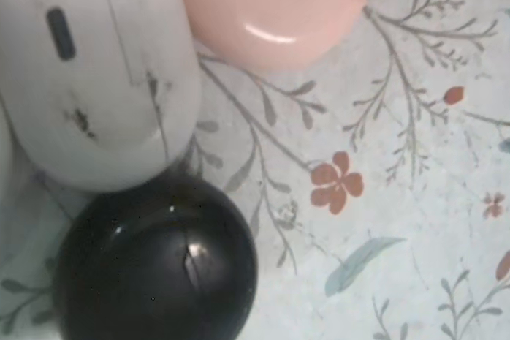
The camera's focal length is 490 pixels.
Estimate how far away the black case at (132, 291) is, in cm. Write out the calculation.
True span ≈ 4.7 cm
Opposite edges: (57, 318), (255, 248)
Span in pixels = sqrt((255 - 57)^2 + (318 - 248)^2) = 210 px
Depth = focal length * true span / span in pixels = 490 * 4.7 / 210 = 11.0 cm
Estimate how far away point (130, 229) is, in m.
0.102
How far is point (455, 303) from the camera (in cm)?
17.5
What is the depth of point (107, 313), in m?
0.104
